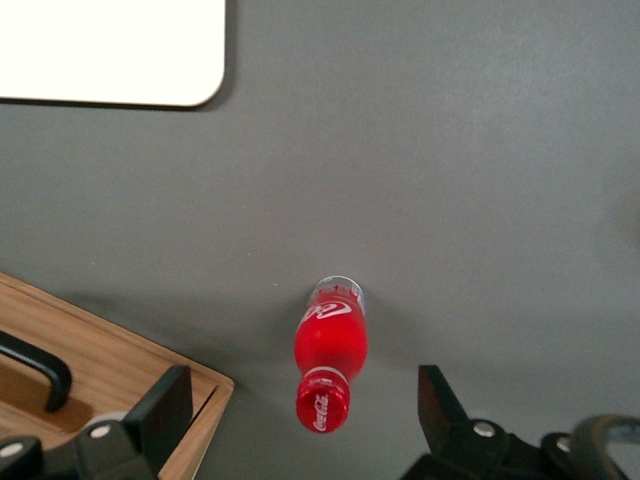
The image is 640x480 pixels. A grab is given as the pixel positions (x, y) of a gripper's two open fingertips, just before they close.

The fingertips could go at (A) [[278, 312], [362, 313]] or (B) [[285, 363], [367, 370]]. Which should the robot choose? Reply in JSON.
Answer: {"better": "B", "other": "misses"}

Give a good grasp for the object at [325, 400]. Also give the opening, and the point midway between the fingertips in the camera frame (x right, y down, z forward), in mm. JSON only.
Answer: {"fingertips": [[281, 375], [369, 384]], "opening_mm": 49, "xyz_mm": [0, 78, 216]}

